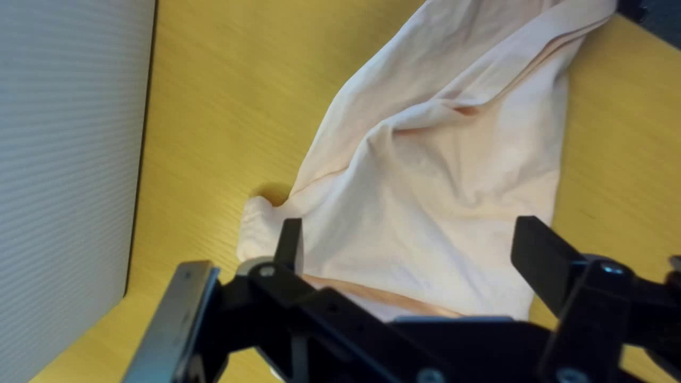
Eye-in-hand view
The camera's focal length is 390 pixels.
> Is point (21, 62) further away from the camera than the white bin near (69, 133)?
No
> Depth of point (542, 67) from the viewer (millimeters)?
270 mm
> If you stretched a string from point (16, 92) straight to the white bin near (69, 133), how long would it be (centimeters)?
4.8 cm
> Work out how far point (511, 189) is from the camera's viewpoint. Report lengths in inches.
11.6 in
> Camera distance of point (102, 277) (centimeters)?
34.1 cm
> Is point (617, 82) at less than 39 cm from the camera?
Yes
